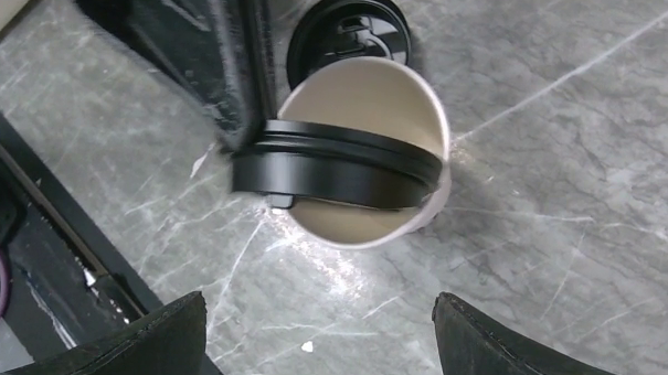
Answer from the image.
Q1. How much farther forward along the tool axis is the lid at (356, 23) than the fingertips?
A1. 0.243 m along the approach axis.

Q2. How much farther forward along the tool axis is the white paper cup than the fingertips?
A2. 0.107 m along the approach axis.

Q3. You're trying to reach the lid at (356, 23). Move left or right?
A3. Right!

